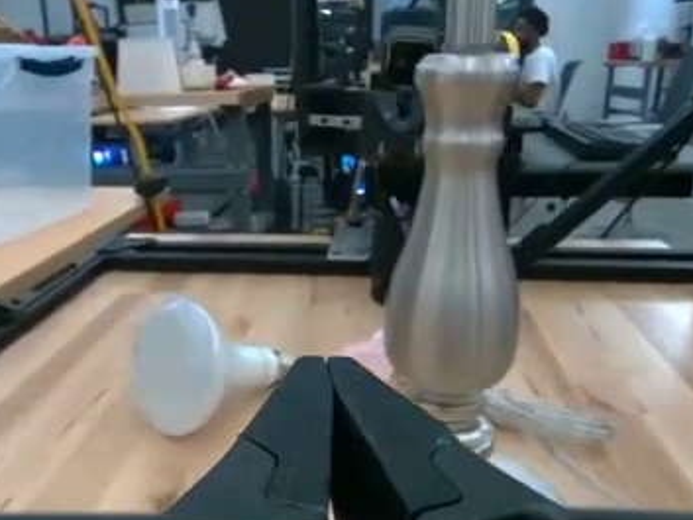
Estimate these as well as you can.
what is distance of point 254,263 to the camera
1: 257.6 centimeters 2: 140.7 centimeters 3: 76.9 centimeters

3

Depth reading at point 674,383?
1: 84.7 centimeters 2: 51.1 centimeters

2

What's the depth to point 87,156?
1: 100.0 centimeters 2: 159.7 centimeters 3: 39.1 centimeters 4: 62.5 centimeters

1

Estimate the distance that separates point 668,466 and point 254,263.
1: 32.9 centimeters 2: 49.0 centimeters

2

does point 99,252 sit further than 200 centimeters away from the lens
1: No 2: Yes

1

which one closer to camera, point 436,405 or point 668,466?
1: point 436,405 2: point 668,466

1

